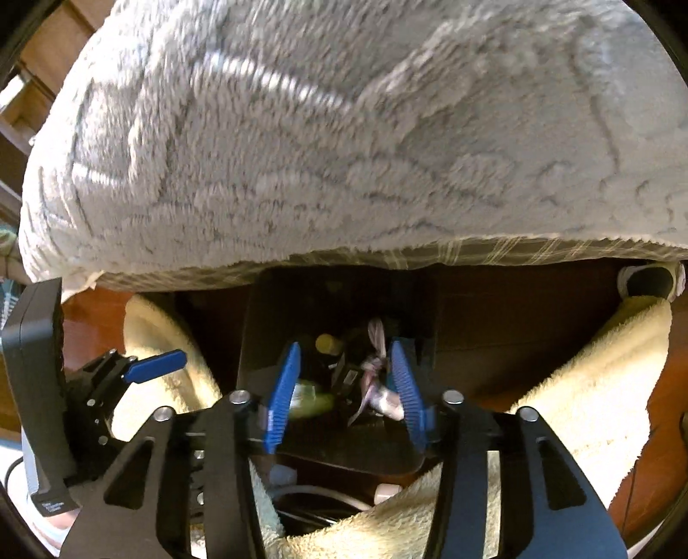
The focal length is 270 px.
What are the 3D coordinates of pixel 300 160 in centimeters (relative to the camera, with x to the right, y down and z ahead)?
(-1.3, -3.8, 7.5)

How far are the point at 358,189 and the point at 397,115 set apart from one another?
3.3 cm

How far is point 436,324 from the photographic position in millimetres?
221

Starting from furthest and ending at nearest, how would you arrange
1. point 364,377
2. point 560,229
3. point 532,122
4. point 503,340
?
point 503,340, point 364,377, point 560,229, point 532,122

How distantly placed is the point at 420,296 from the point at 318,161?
179mm

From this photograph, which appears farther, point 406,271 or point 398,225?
point 406,271

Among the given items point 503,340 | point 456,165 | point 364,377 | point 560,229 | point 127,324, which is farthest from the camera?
point 127,324

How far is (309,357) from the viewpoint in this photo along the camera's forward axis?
24.5cm

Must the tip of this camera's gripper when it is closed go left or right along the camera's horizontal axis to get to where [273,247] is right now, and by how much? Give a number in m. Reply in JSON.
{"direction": "left", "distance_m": 0.037}

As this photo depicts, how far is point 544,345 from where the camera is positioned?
280 mm

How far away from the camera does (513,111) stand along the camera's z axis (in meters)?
0.046

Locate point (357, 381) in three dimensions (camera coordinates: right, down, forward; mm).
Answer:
(13, 87, 227)

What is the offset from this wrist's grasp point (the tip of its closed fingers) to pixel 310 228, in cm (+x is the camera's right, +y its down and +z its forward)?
(-1.5, -6.1, -1.5)

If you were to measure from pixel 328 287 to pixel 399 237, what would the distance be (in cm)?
14.9

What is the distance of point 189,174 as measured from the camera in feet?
0.260

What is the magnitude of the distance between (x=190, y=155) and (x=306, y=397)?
21.9cm

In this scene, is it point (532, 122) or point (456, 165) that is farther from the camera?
point (456, 165)

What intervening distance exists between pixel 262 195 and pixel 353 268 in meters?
0.168

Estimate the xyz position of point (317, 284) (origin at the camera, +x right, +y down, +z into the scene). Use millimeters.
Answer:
(-25, 1, 263)

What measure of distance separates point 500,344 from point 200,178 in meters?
0.354

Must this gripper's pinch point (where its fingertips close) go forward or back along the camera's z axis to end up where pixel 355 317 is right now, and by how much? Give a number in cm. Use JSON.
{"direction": "forward", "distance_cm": 11.3}

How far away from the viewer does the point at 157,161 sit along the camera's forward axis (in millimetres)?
70

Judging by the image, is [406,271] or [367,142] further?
[406,271]

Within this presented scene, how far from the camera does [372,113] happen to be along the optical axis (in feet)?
0.187

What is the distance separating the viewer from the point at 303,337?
0.252m

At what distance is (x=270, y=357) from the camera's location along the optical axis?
25.6cm

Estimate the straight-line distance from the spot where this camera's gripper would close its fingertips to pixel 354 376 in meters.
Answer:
0.109
